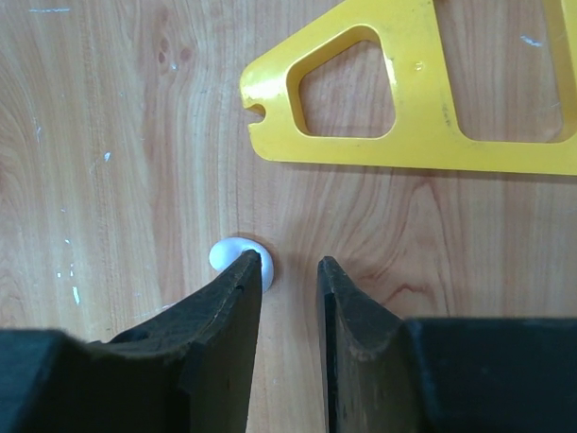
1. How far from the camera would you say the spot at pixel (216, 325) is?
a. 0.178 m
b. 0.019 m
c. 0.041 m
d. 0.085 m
d.
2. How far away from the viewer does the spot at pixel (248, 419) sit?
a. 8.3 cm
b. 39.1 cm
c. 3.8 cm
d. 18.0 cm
d.
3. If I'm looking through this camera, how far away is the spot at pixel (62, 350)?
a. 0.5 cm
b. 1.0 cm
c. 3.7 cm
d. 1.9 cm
c.
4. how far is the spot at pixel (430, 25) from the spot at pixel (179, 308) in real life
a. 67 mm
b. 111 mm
b.
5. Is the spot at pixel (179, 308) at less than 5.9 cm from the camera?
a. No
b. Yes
a.
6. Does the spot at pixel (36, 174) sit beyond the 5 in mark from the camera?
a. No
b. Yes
b.
